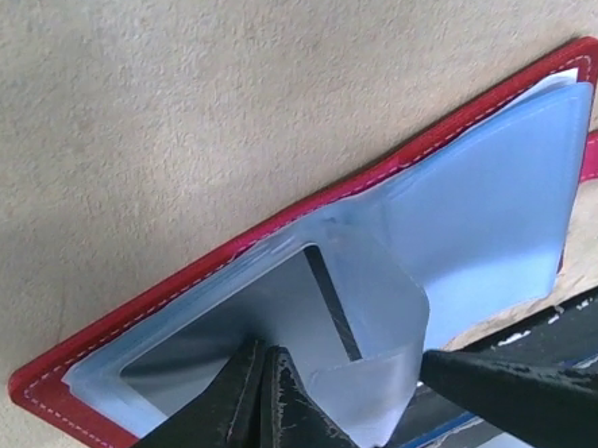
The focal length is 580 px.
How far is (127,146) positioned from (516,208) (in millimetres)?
112

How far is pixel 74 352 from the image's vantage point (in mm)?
125

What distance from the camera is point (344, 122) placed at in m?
0.124

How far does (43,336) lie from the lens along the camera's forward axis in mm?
121

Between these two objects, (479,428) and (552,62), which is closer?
(552,62)

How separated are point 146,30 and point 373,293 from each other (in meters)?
0.089

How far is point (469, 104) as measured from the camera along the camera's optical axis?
138mm

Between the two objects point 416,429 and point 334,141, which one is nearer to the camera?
point 334,141

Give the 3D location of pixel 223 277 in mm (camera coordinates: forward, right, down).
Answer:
(131, -17, 12)

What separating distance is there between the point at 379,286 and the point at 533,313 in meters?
0.139

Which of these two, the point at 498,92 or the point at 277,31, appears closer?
the point at 277,31

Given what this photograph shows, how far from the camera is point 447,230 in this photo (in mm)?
158

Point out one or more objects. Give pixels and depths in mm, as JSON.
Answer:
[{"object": "grey credit card", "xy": [240, 302], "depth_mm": 136}]

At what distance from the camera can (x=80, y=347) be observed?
12.5cm

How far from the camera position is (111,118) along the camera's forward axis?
0.097 m

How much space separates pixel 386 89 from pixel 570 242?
0.447ft

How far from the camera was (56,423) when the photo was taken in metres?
0.136

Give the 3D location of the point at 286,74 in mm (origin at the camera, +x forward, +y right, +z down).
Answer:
(108, -2, -27)
